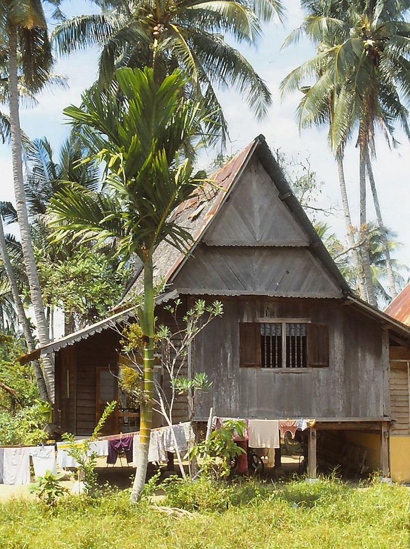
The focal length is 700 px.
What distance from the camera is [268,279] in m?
15.1

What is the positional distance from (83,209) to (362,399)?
8.11m

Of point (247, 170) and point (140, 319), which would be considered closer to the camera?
point (140, 319)

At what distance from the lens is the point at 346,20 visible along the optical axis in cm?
2595

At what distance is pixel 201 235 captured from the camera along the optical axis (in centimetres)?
1452

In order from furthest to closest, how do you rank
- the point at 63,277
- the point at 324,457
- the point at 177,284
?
the point at 63,277
the point at 324,457
the point at 177,284

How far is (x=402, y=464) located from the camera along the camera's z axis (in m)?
15.8

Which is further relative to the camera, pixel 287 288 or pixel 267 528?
pixel 287 288

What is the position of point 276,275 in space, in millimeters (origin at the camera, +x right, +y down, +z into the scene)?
(1557, 17, 15164)

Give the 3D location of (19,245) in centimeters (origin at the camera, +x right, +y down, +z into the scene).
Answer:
(-750, -116, 2814)

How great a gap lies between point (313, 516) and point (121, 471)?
7.62 meters

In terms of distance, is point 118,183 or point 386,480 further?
point 386,480

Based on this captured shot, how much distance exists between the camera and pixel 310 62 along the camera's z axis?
82.7ft

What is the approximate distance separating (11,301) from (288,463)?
1805cm

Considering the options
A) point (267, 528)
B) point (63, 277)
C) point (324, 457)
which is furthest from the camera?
point (63, 277)

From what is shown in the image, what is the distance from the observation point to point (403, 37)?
23.8 m

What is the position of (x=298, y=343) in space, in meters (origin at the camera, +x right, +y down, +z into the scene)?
(2.06, 1.52, 15.23)

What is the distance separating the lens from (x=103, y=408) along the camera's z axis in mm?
15461

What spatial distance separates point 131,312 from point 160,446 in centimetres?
257

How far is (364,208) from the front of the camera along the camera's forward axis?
88.0ft

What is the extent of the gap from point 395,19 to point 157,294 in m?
17.3

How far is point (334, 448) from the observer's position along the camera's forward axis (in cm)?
1881

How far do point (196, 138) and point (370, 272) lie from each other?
8403 mm
